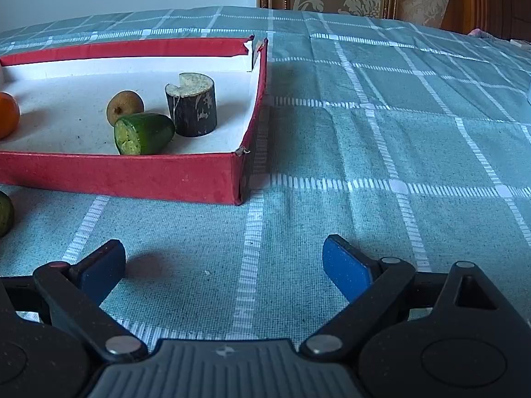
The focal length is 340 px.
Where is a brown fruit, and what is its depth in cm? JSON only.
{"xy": [125, 104], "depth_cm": 24.1}
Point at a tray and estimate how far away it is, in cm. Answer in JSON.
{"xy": [48, 99], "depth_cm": 30.2}
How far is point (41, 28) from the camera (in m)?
0.603
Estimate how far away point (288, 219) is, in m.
0.177
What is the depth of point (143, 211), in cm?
18.8
